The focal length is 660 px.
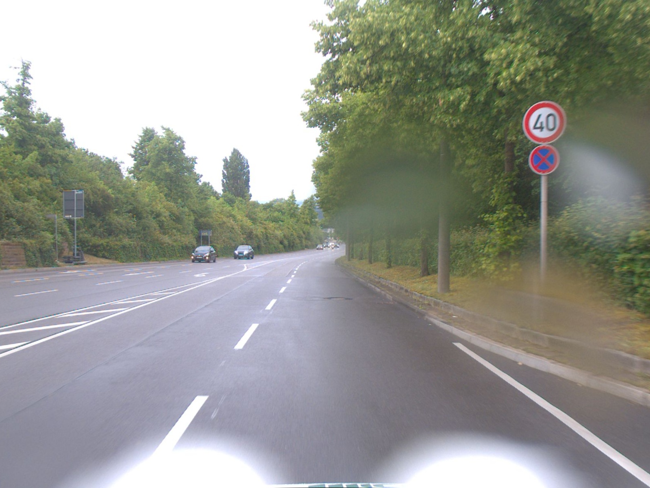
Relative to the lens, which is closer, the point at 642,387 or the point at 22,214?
the point at 642,387

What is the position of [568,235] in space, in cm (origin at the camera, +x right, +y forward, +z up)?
(417, 1123, 14)

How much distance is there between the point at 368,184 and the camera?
3069 centimetres

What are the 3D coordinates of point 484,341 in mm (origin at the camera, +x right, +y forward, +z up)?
(2414, 9956, -1412)

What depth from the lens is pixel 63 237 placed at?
4082 cm

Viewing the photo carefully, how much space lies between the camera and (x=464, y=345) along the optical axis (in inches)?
399

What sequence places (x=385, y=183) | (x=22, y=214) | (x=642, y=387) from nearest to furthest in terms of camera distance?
(x=642, y=387)
(x=385, y=183)
(x=22, y=214)

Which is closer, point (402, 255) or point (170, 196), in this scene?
point (402, 255)

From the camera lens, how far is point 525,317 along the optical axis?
1014 centimetres

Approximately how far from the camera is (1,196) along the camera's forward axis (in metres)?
32.9

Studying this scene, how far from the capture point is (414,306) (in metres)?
15.5

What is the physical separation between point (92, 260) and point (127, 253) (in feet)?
16.5

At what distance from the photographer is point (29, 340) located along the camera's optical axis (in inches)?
401

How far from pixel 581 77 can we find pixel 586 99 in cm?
74

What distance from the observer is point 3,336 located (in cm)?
1066

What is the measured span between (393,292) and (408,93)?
861cm

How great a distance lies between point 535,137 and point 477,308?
3.62 m

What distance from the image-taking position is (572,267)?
11.4 metres

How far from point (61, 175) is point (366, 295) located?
32.1 meters

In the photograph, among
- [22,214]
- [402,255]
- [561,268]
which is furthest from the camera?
[22,214]

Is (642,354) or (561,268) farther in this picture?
(561,268)

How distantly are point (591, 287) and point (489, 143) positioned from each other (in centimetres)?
346

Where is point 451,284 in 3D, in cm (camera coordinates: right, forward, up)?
(347, 1788, -104)
